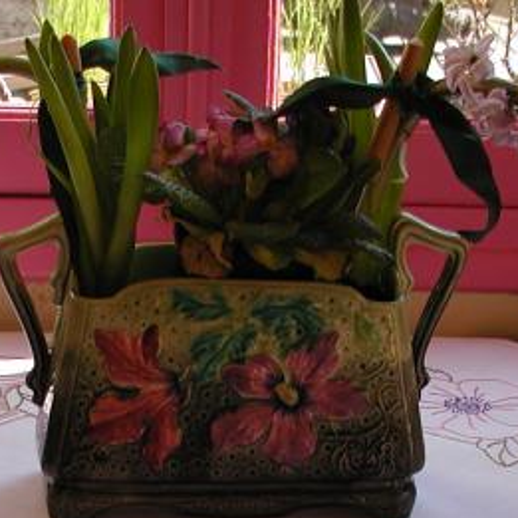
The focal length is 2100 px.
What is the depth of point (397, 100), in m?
1.201
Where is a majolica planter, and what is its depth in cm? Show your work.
Location: (231, 386)
Opposite edges: (32, 389), (421, 386)
Apparent size = √((421 - 32)² + (389 - 386)²) = 389 px
True size ≈ 22.8 cm
Depth = focal length · true size / apparent size = 2100 · 22.8 / 389 = 123.1 cm
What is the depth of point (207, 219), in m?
1.204
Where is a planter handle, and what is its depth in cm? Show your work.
Location: (22, 290)
Opposite edges: (32, 225), (38, 405)
Apparent size = √((38 - 32)² + (405 - 225)²) = 180 px
True size ≈ 10.8 cm
Depth = focal length · true size / apparent size = 2100 · 10.8 / 180 = 126.0 cm
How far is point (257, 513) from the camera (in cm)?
126.7
